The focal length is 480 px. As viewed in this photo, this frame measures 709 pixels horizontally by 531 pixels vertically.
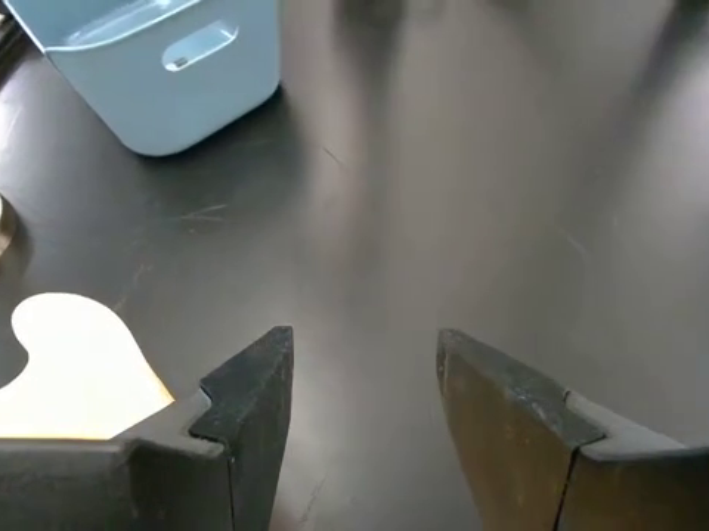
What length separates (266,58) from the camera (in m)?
0.413

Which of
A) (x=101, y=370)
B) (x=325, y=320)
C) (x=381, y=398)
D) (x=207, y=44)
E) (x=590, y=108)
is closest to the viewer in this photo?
(x=101, y=370)

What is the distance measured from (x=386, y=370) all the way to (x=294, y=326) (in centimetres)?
6.9

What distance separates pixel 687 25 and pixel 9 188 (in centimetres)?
66.5

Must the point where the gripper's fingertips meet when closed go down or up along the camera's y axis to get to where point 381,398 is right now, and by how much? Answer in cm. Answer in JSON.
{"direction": "down", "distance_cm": 6.3}

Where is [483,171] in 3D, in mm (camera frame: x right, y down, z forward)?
(104, -76, 398)

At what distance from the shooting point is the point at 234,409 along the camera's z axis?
0.218ft

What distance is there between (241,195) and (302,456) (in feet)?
0.712

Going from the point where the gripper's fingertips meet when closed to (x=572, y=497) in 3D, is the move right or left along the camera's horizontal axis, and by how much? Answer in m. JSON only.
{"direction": "right", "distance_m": 0.024}

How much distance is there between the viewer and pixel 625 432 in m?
0.063

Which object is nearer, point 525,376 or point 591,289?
point 525,376

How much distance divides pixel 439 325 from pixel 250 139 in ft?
0.795

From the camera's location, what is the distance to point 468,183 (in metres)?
0.392

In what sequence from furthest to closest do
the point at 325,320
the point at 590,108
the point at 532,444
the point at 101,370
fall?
the point at 590,108
the point at 325,320
the point at 101,370
the point at 532,444

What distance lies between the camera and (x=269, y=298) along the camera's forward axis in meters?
0.341

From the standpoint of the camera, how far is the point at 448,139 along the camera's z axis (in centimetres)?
42.1

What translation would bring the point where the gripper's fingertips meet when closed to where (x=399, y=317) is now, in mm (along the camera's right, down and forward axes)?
(27, 15, 219)

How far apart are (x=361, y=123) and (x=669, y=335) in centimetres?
28.8

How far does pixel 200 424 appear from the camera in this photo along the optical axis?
6.2 cm

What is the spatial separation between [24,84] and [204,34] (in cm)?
28.8

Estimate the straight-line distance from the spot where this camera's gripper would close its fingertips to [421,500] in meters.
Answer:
0.195

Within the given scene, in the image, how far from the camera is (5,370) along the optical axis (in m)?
0.317

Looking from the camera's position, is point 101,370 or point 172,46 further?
point 172,46

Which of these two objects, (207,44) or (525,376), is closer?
(525,376)

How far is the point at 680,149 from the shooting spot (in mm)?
401

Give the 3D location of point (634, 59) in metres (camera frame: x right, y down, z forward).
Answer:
(0.262, -0.193, 0.466)

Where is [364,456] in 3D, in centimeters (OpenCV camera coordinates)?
(0.5, 11.3, 28.0)
